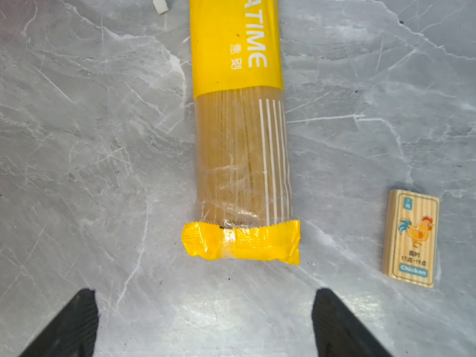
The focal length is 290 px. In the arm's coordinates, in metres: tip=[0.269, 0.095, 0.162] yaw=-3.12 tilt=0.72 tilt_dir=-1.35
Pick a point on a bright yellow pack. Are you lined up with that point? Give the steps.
Bright yellow pack: pixel (235, 66)
Where the gripper would land, going straight down: (235, 253)
Error right in the picture ~ 0.004 m
Error up in the picture ~ 0.137 m
Picture right, in the arm's axes = (cos(yaw), sin(yaw)) = (cos(-3.12), sin(-3.12)) = (-1.000, -0.022)
Picture up, in the arm's axes = (-sin(yaw), cos(yaw)) = (0.022, -1.000)
Move = error right * picture right + error up * picture up = 0.004 * (-1.000, -0.022) + 0.137 * (0.022, -1.000) = (-0.001, -0.137) m
New position = tip + move = (0.269, 0.095) + (-0.001, -0.137) = (0.268, -0.042) m
Distance to move = sqrt((-0.001)**2 + (-0.137)**2) = 0.137 m
Lined up (within 0.02 m)? 0.137 >= 0.02, so no
